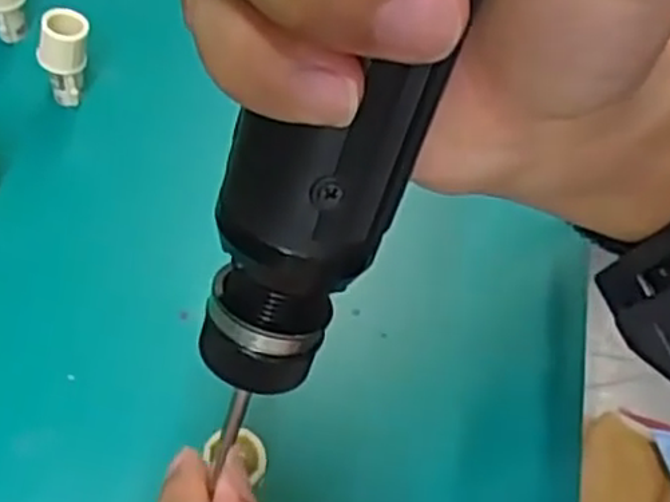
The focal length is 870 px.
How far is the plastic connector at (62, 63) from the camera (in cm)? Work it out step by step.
Endpoints: (66, 8), (60, 106)
Actual span ≈ 4.1 cm
Apparent span = √((66 − 60)² + (106 − 8)²) = 98 px
Depth = focal length × actual span ÷ apparent span = 870 × 4.1 ÷ 98 = 36.4 cm
